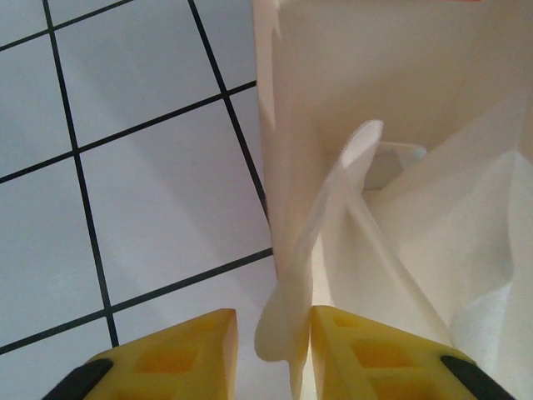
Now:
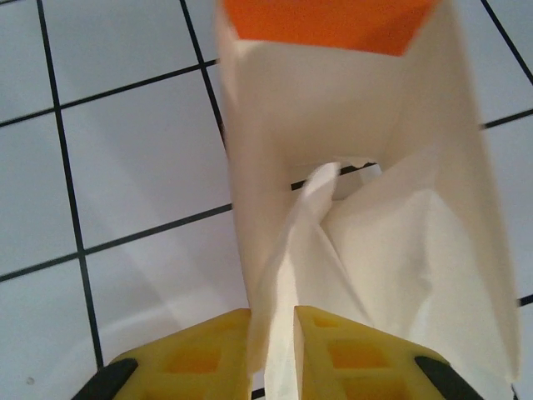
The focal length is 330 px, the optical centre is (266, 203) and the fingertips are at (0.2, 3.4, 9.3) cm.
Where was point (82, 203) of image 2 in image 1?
[106, 253]
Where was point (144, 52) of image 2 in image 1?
[164, 84]
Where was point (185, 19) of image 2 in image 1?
[204, 46]
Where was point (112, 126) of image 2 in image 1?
[134, 166]
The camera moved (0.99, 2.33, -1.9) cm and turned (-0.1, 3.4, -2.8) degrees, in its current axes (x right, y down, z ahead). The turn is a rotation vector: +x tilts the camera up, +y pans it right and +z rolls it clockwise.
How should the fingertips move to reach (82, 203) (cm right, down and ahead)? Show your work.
In image 1: (106, 253)
Lens distortion: small
Corrected for the turn = (106, 253) rotated by (0.1, -3.4, 2.8) degrees = (79, 245)
Parallax in y = 245 - 203 = 42 px
Pixels from centre = 245 - 203 = 42 px
Depth = (focal length × move down - pixels from centre × move ahead) / parallax = (330 × 2.33 - 42 × (-1.9)) / 42 = (768.9 - (-79.8)) / 42 = 848.7 / 42 = 20.2 cm
Right of the camera = (x - centre x) × depth / focal length = (82 - 266) × 20.2 / 330 = -11.3 cm
Down from the camera = (y - centre y) × depth / focal length = (203 - 203) × 20.2 / 330 = 0.0 cm
From the fingertips = (right, down, depth) - fingertips = (-11.3, 0.0, 20.2) - (0.2, 3.4, 9.3) = (-11.5, -3.4, 10.9) cm
Between the fingers? no
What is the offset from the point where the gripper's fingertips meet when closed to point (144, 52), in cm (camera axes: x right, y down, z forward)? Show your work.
In image 1: (164, 84)
Lens distortion: small
Corrected for the turn = (164, 84) rotated by (0.1, -3.4, 2.8) degrees = (148, 76)
Parallax in y = 76 - 52 = 24 px
Pixels from centre = 76 - 203 = -127 px
Depth = (focal length × move down - pixels from centre × move ahead) / parallax = (330 × 2.33 - (-127) × (-1.9)) / 24 = (768.9 - 241.3) / 24 = 527.6 / 24 = 22.0 cm
Right of the camera = (x - centre x) × depth / focal length = (144 - 266) × 22.0 / 330 = -8.1 cm
Down from the camera = (y - centre y) × depth / focal length = (52 - 203) × 22.0 / 330 = -10.1 cm
From the fingertips = (right, down, depth) - fingertips = (-8.1, -10.1, 22.0) - (0.2, 3.4, 9.3) = (-8.3, -13.5, 12.7) cm
Between the fingers? no
